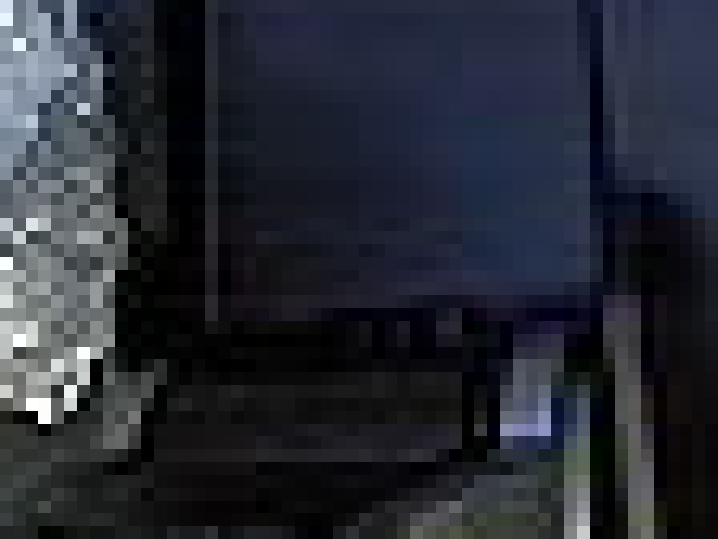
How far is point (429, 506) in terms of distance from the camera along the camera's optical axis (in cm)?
29.5

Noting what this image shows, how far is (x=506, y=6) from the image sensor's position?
47.3 centimetres

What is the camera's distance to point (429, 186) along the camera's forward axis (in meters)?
0.49

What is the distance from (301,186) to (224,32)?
0.08 m

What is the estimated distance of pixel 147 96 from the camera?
0.52 metres

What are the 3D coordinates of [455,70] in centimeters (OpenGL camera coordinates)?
(3.9, 8.2, -48.5)

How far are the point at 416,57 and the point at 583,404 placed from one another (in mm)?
190

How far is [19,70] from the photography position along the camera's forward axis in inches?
14.55

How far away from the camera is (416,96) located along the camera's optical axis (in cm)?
49.5

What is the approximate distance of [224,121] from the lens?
1.758 feet

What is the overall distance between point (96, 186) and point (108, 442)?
0.10 metres

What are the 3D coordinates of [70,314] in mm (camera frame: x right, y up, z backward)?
(-100, -16, -397)

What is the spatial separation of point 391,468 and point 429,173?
0.18 metres

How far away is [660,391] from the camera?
41.1cm

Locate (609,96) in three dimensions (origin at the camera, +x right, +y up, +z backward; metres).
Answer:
(0.090, 0.063, -0.426)

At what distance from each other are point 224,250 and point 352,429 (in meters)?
0.19

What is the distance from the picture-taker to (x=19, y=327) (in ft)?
1.22

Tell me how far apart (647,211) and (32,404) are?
225 millimetres
